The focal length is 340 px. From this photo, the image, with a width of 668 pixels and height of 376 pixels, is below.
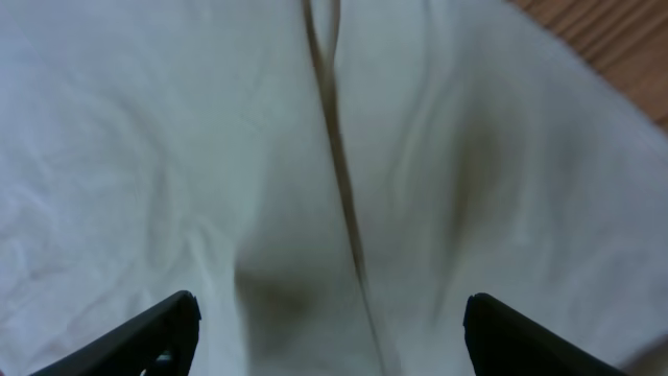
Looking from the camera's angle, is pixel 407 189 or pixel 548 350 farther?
pixel 407 189

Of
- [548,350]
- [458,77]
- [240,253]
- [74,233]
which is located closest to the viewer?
[548,350]

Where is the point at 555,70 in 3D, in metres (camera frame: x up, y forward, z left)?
(0.049, 0.141, -0.095)

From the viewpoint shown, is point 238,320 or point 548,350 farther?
point 238,320

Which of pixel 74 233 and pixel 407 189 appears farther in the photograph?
pixel 74 233

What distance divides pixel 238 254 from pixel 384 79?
0.375ft

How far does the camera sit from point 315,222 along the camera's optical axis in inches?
6.62

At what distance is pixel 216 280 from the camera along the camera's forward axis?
0.602 feet

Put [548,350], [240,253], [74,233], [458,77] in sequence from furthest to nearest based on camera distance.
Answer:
[74,233], [240,253], [458,77], [548,350]

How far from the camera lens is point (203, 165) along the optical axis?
0.579 feet

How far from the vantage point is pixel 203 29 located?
0.17 m

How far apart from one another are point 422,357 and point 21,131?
257mm

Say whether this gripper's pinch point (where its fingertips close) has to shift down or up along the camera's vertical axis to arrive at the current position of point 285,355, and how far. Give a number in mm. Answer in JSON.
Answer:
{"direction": "down", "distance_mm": 56}

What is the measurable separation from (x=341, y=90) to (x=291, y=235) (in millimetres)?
75

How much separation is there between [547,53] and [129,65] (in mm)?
202

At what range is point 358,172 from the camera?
0.16 meters

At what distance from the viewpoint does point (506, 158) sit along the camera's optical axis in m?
0.15

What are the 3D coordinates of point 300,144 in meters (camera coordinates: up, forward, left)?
(0.020, 0.165, 0.015)

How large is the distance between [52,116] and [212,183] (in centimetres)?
10.6

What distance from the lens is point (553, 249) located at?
0.15 metres

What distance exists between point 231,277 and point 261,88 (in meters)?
0.10

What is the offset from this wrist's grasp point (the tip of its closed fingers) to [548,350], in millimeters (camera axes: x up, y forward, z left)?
(5, -34, -40)

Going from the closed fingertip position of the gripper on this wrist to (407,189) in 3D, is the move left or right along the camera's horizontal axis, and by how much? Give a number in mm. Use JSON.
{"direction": "right", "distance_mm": 36}

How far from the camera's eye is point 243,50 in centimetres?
16.5

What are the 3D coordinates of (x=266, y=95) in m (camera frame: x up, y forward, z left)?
(0.045, 0.166, 0.031)

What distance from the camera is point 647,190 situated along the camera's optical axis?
139mm

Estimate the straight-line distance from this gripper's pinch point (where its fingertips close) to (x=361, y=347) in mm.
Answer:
92
